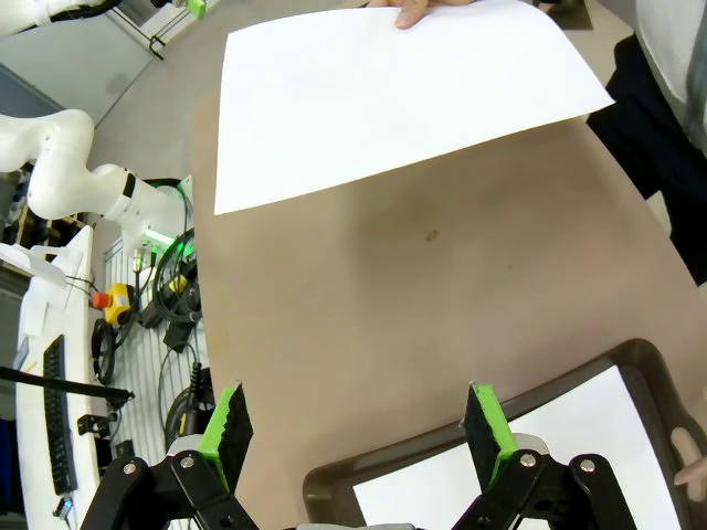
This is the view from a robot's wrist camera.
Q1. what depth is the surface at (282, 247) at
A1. 55.1 cm

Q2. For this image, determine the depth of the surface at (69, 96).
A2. 332.1 cm

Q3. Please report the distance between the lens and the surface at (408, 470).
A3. 37.4 cm

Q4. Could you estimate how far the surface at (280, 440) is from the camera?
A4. 45.6 cm

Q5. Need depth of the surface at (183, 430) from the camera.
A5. 64.8 cm

